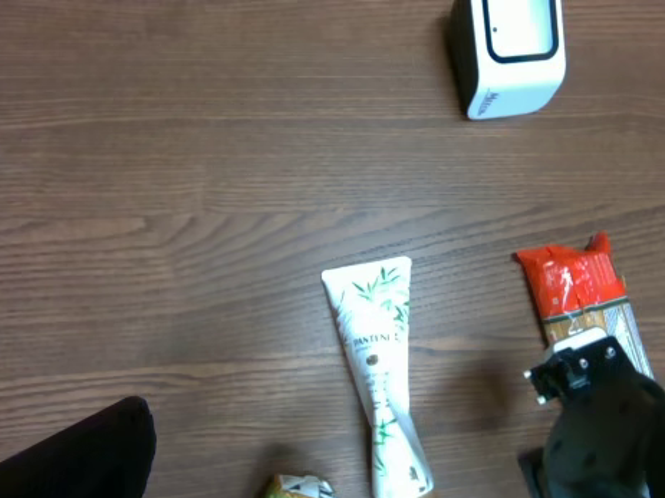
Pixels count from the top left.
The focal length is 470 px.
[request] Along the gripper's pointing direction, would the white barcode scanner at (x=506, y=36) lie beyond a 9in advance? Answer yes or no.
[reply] Yes.
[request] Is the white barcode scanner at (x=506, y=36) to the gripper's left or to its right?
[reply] Right.
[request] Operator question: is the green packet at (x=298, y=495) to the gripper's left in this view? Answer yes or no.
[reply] Yes.
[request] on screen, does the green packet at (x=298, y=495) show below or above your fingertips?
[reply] Below.
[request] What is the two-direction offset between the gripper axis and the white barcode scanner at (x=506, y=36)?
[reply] Right 4.0in; up 2.7in.
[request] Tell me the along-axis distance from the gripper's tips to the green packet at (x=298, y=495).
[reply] 6.1in.
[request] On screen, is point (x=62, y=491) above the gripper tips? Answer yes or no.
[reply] No.
